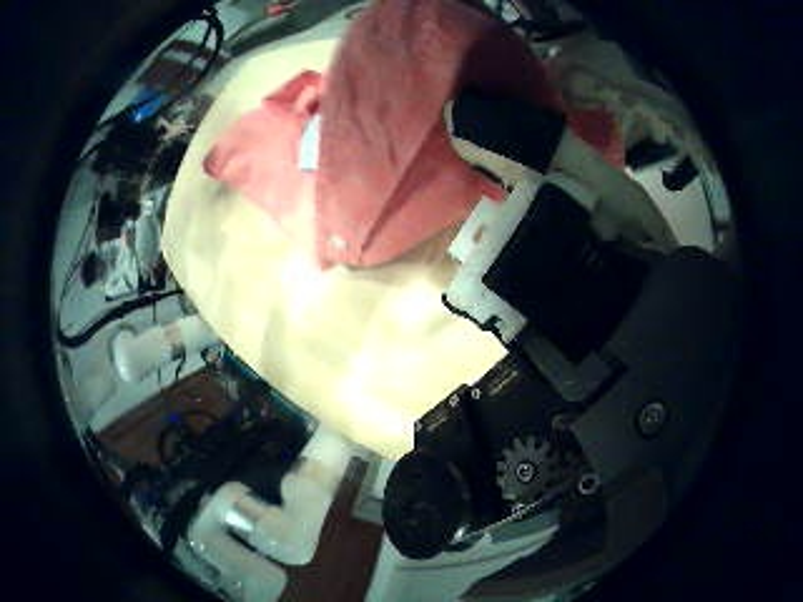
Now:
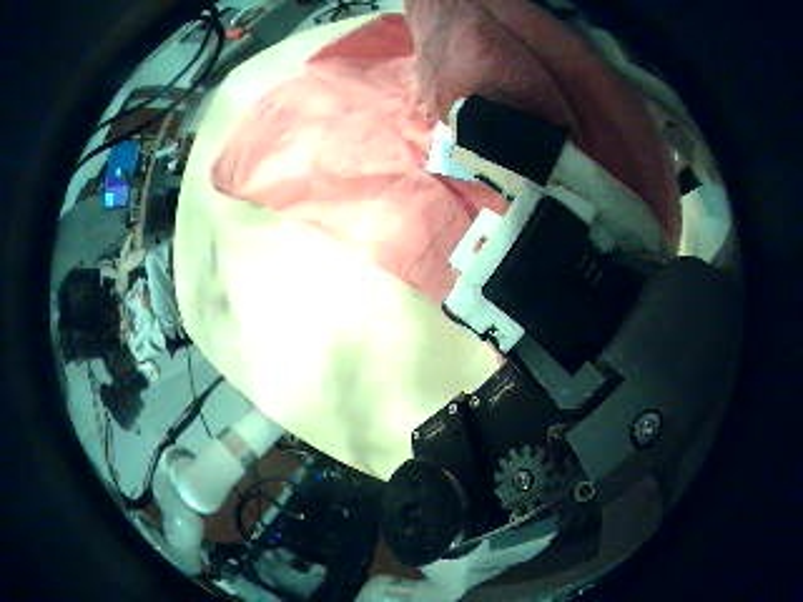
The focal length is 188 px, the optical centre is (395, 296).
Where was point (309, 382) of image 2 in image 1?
[235, 272]
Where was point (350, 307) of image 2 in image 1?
[266, 215]
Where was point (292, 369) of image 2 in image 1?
[227, 264]
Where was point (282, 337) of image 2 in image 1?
[228, 239]
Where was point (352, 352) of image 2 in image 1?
[261, 244]
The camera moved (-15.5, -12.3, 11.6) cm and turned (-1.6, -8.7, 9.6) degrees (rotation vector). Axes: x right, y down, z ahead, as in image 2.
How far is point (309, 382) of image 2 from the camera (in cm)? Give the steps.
Same point in image 1: (235, 272)
Lens distortion: too large to triangulate
Estimated depth ≈ 23.0 cm
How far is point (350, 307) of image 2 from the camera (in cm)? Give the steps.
Same point in image 1: (266, 215)
Lens distortion: too large to triangulate
Estimated depth ≈ 18.4 cm
